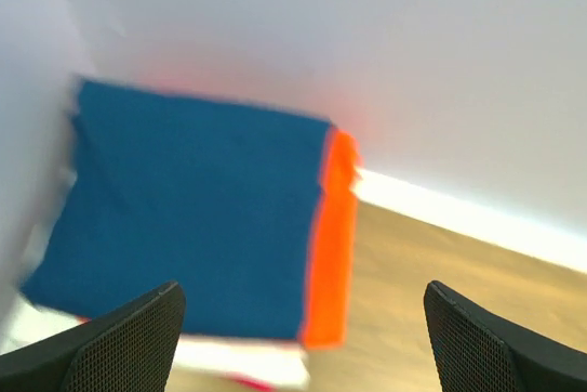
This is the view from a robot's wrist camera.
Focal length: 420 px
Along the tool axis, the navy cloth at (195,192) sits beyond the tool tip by 19 cm.
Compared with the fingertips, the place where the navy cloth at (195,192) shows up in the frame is higher.
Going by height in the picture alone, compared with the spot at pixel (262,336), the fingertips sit higher.
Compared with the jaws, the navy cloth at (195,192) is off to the left.
